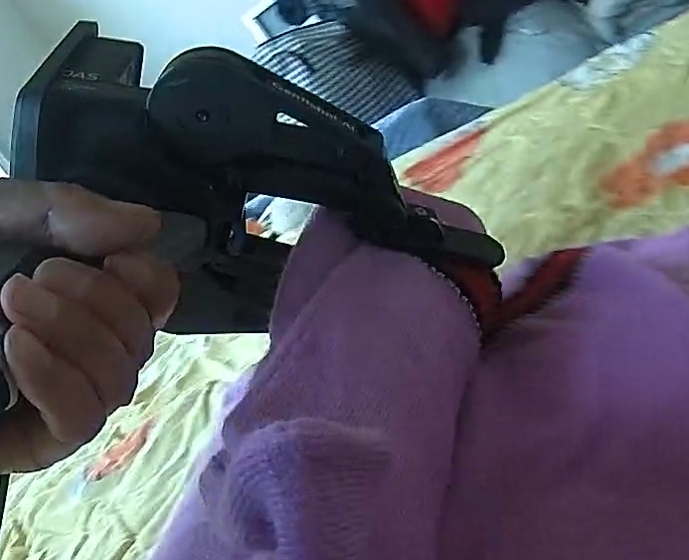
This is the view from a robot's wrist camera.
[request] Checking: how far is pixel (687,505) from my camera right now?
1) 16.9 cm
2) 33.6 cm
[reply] 1
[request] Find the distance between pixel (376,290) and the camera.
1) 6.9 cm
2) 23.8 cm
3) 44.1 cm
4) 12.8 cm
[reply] 2
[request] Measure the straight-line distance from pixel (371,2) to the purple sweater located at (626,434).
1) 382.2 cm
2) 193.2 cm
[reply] 2
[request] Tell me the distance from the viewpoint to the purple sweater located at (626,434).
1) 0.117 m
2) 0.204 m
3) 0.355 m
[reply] 2
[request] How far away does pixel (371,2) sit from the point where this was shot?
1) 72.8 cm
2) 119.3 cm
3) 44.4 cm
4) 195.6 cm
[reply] 4
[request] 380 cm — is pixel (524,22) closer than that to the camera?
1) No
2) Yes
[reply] 2
